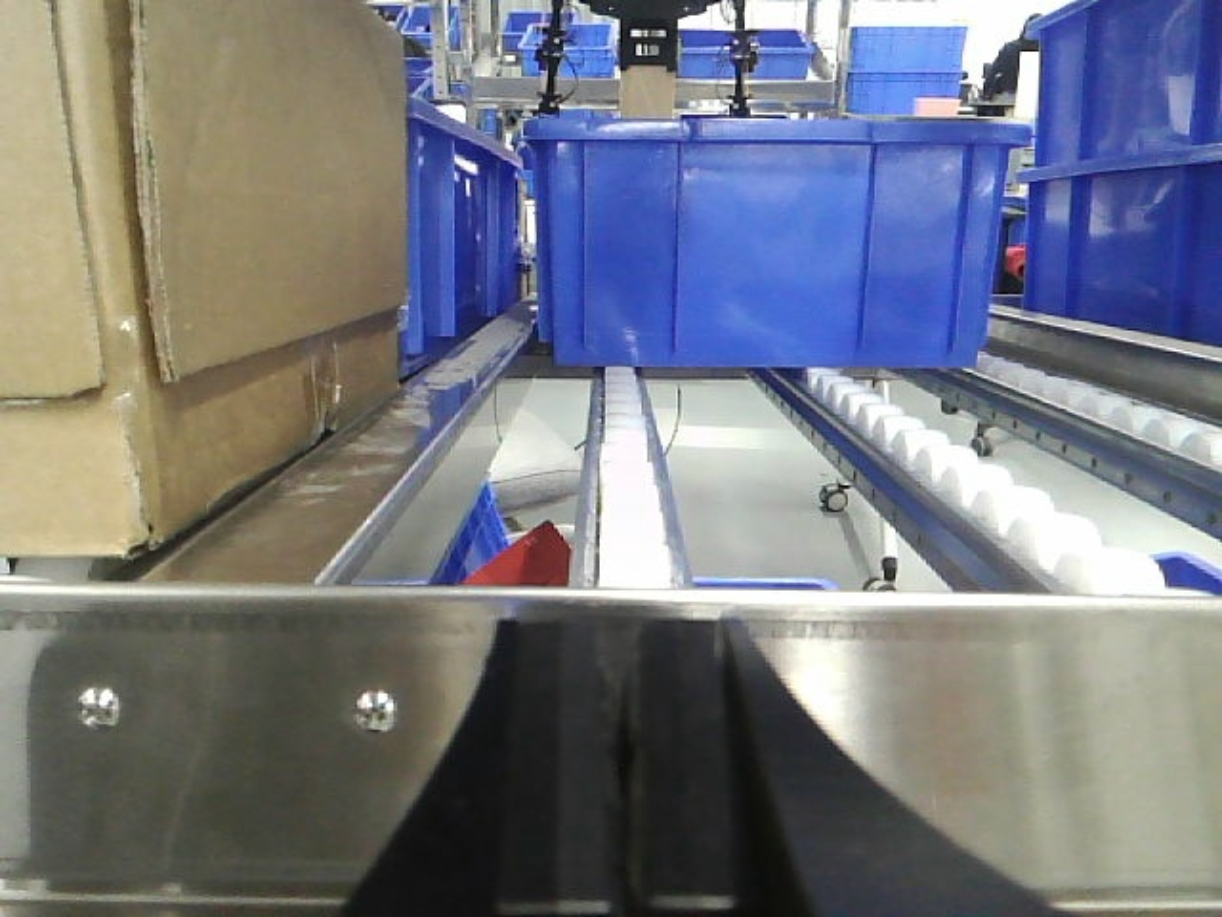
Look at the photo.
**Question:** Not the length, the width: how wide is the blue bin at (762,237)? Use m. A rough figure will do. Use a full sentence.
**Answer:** The blue bin at (762,237) is roughly 0.17 metres across.

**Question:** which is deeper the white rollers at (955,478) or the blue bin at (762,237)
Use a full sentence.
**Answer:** Of the white rollers at (955,478) and the blue bin at (762,237), the one sitting further away is the blue bin.

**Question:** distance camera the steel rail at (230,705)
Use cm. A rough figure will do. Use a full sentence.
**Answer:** The estimated depth of the steel rail at (230,705) from the camera is 21 centimetres.

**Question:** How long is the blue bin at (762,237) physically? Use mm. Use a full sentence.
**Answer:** Measured end to end, the blue bin at (762,237) is approximately 321 millimetres.

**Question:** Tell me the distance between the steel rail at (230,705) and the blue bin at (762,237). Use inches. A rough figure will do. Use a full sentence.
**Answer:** The distance separating the steel rail at (230,705) and the blue bin at (762,237) is roughly 21 inches.

